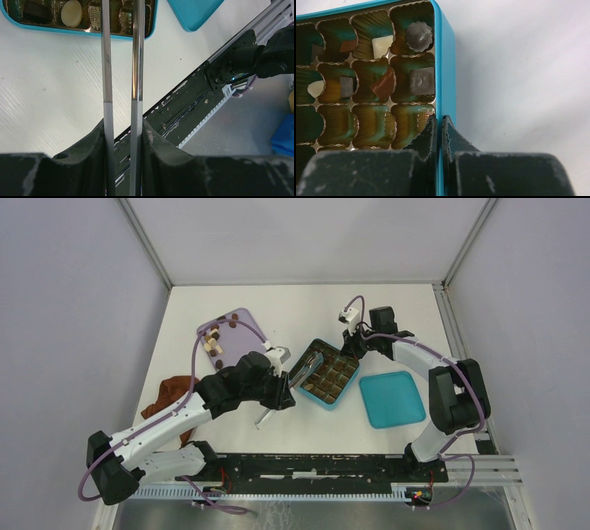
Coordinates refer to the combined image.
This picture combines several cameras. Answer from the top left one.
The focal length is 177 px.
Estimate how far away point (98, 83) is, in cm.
29.6
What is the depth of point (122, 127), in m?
0.330
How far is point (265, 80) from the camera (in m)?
0.533
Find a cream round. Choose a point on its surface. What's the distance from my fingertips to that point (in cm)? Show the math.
Where the fingertips would meet: pixel (123, 120), depth ≈ 14.9 cm
Cream round: pixel (72, 12), depth ≈ 22.9 cm
Forward = object depth - fingertip depth = 22.9 - 14.9 = 8.0 cm
Right of the fingertips ≈ -6.8 cm
Down from the fingertips ≈ -13.1 cm
Straight-line distance = sqrt(forward^2 + right^2 + down^2) = sqrt(8.0^2 + (-6.8)^2 + (-13.1)^2) = 16.8 cm
